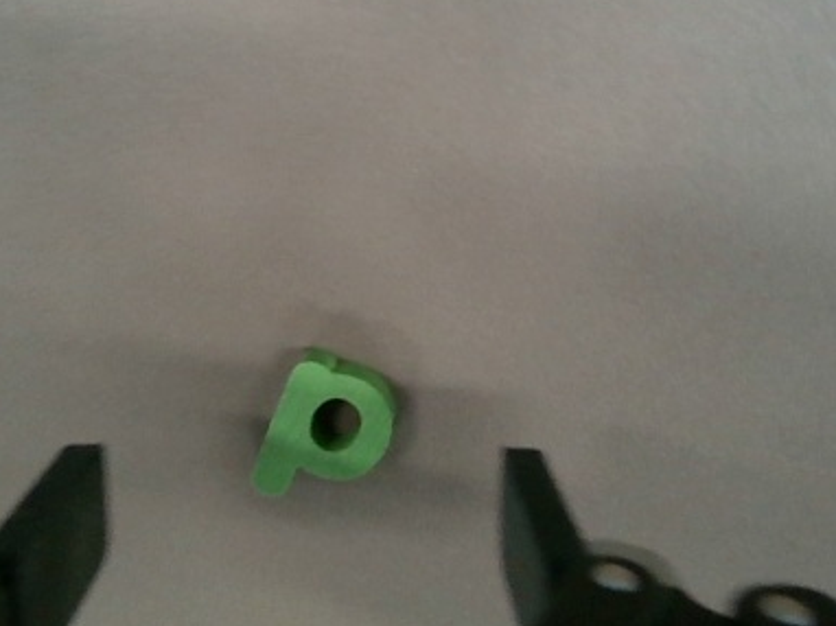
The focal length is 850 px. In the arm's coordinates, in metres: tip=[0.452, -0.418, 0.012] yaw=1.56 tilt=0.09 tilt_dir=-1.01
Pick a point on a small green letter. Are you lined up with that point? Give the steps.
Small green letter: pixel (331, 388)
Going straight down, the gripper lands at: (310, 479)
Error right in the image ≈ 0.005 m
Error up in the image ≈ 0.020 m
Image right, in the arm's axes = (cos(yaw), sin(yaw)) = (cos(1.56), sin(1.56)) = (0.011, 1.000)
Image up, in the arm's axes = (-sin(yaw), cos(yaw)) = (-1.000, 0.011)
Move = error right × image right + error up × image up = 0.005 × (0.011, 1.000) + 0.020 × (-1.000, 0.011) = (-0.020, 0.005) m
New position = tip + move = (0.452, -0.418) + (-0.020, 0.005) = (0.432, -0.413) m
Distance to move = √((-0.020)² + 0.005²) = 0.021 m
Lined up (within 0.02 m)? 0.021 ≥ 0.02, so no
